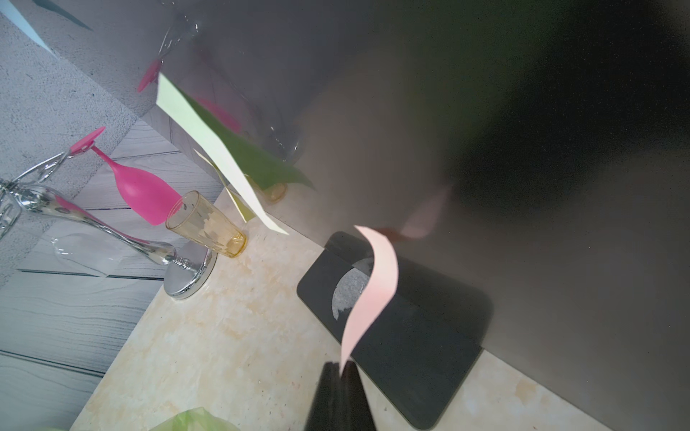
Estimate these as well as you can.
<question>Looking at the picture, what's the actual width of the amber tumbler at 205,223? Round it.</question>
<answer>7 centimeters</answer>
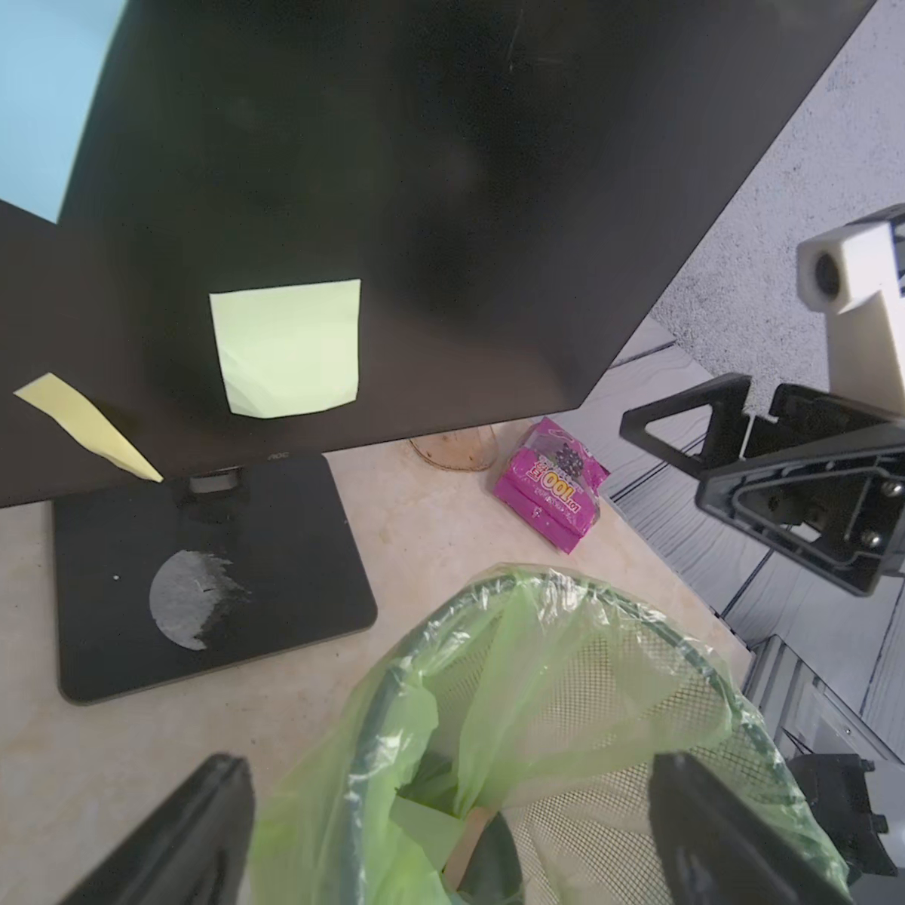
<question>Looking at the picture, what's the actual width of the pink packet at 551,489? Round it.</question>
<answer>14 centimeters</answer>
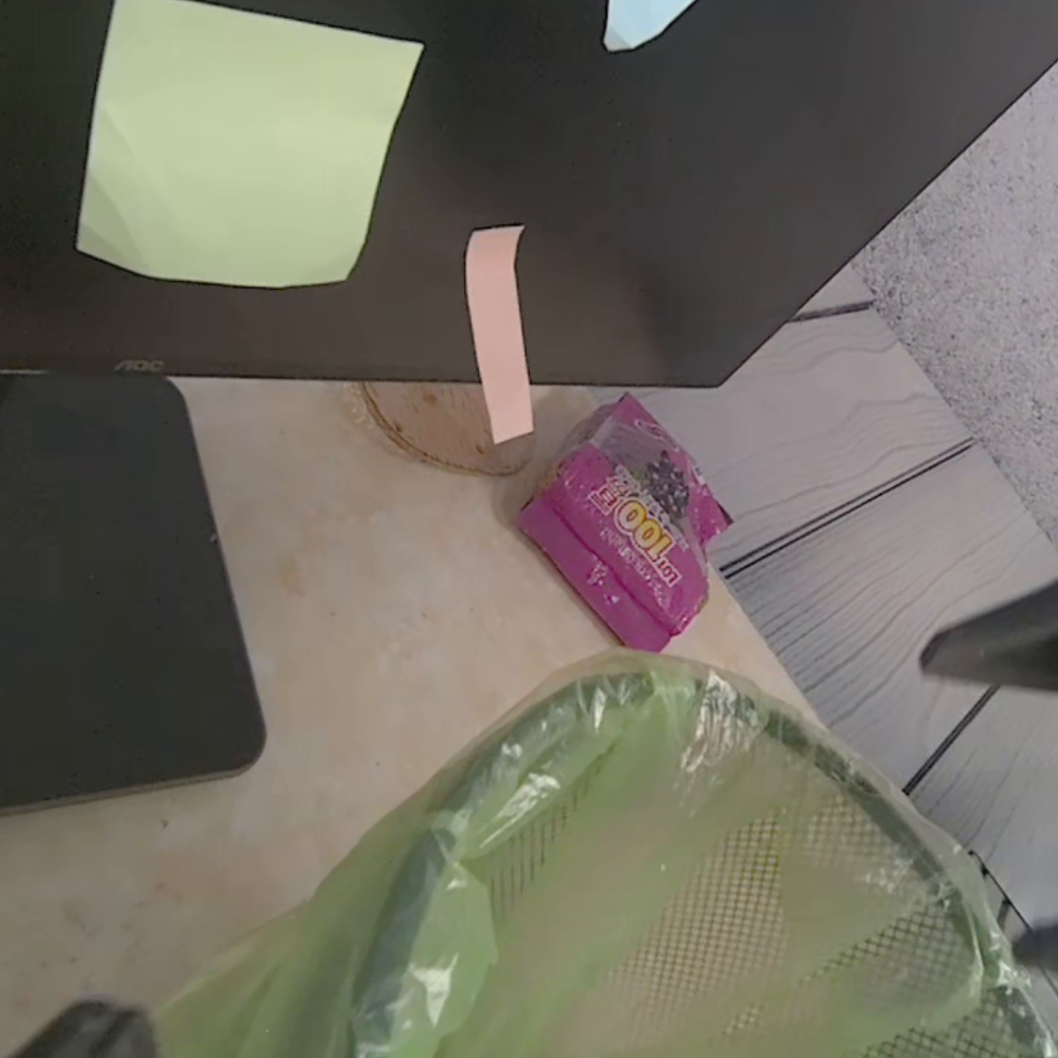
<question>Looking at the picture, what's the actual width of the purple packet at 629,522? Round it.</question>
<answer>14 centimeters</answer>
